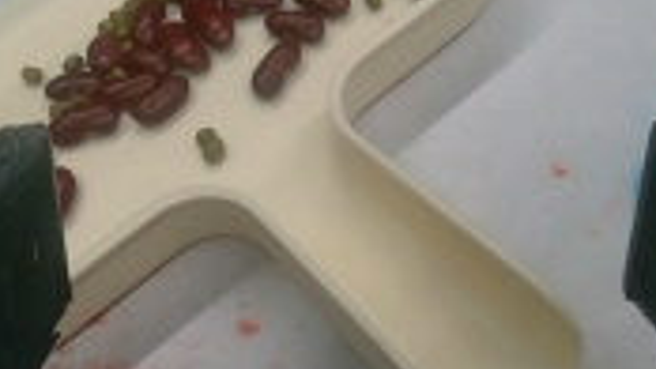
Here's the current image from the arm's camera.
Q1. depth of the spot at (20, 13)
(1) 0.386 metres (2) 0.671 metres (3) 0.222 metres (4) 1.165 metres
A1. 3

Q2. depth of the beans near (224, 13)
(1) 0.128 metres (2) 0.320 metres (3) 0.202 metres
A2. 3

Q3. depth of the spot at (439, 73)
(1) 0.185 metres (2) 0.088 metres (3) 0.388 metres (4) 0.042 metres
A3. 1

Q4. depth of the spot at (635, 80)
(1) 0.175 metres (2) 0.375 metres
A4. 1

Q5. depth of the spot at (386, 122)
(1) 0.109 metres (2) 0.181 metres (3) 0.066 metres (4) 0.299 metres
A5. 2

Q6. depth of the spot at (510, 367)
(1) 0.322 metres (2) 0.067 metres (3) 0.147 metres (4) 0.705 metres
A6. 3

